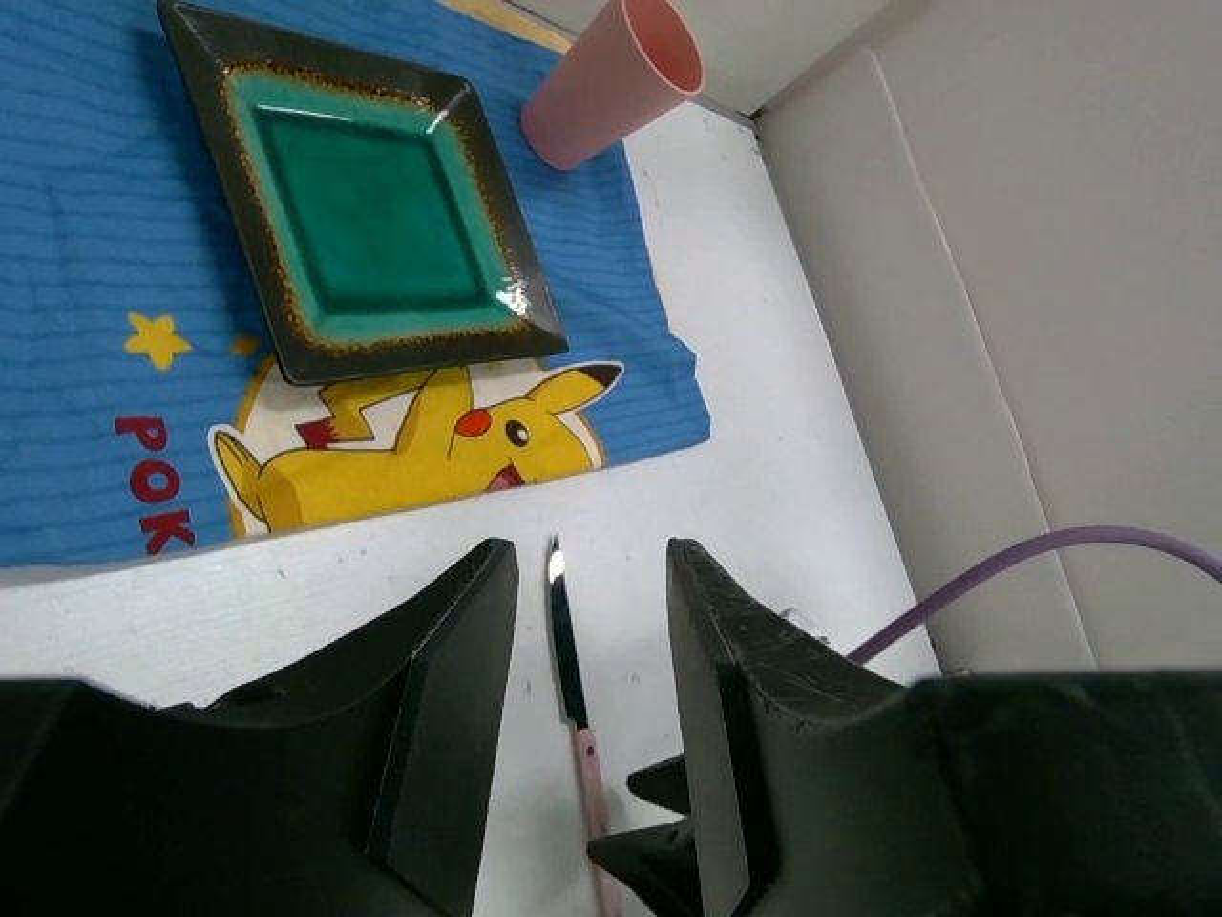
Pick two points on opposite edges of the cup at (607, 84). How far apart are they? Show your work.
Physical size ≈ 7.1 cm
Edge pixels: (579, 37), (634, 128)
Apparent size = √((634 − 579)² + (128 − 37)²) = 106 px
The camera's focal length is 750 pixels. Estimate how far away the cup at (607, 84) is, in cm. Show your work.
Depth = focal length × physical size ÷ apparent size = 750 × 7.1 ÷ 106 = 50.2 cm
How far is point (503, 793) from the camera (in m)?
0.400
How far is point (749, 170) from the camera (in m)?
0.869
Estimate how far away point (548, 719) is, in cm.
43.7
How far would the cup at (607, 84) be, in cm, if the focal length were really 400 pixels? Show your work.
Depth = focal length × physical size ÷ apparent size = 400 × 7.1 ÷ 106 = 26.8 cm
